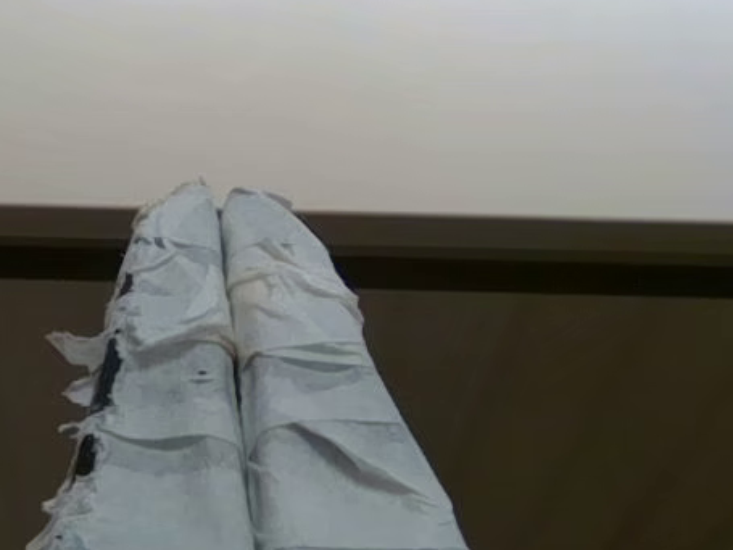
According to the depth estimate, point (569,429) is 44.2 centimeters from the camera.
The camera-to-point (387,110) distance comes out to 36.4 centimeters.
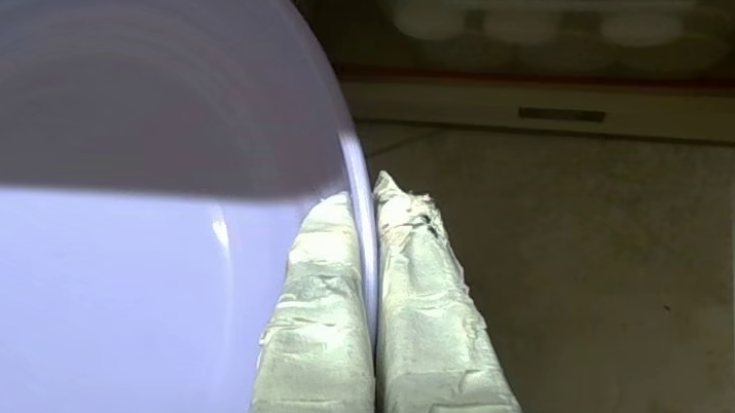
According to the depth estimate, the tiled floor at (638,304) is 63.1 centimeters from the camera.
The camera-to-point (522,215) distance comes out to 66.9 centimeters.
